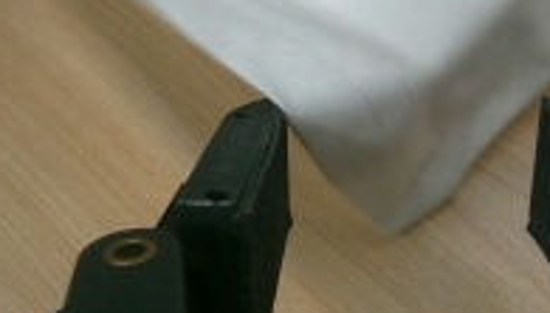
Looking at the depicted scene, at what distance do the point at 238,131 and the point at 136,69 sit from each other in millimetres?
117

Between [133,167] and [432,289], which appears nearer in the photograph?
[432,289]

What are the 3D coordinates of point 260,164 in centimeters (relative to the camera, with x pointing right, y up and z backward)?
(-0.2, -0.1, -8.2)

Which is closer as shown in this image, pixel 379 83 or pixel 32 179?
pixel 379 83

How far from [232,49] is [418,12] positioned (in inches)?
1.50

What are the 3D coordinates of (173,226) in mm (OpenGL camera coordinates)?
(-11, -8, -74)

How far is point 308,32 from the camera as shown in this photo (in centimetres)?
12.1

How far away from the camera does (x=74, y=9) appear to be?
0.214 metres

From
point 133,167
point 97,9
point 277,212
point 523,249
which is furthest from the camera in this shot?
point 97,9

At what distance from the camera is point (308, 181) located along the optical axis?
0.568ft

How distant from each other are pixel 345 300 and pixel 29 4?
0.484ft

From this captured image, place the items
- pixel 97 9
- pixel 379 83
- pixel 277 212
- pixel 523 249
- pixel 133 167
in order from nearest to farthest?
pixel 277 212, pixel 379 83, pixel 523 249, pixel 133 167, pixel 97 9

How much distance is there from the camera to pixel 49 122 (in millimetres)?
200

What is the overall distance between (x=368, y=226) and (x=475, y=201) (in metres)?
0.030

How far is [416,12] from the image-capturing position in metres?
0.118

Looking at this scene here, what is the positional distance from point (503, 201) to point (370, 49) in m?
0.069

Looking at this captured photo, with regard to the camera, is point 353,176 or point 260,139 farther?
point 353,176

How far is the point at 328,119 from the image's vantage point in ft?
0.364

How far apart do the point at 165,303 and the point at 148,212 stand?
0.398ft

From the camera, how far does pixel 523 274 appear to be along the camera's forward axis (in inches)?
5.95

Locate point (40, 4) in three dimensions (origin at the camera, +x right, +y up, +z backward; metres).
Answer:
(-0.079, 0.053, -0.218)

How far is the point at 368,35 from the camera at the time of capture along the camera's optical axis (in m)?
0.117

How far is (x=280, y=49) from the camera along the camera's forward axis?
0.120 metres
